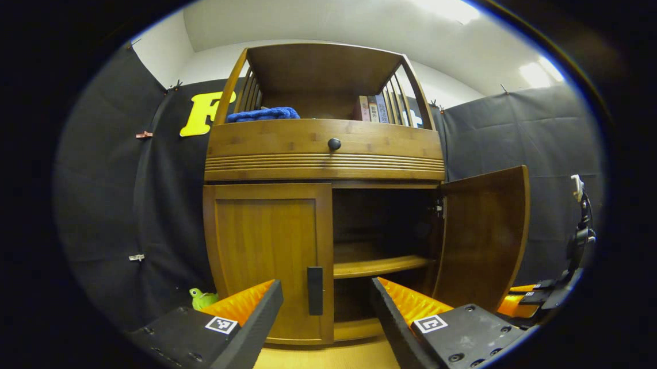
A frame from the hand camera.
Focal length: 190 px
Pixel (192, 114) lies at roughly 0.742 metres from the camera.
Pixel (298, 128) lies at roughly 0.386 metres from the camera.
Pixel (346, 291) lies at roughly 0.704 metres from the camera.
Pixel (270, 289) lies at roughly 0.117 metres from the camera.
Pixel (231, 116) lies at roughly 0.426 metres from the camera.
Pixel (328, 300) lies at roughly 0.349 metres from the camera.
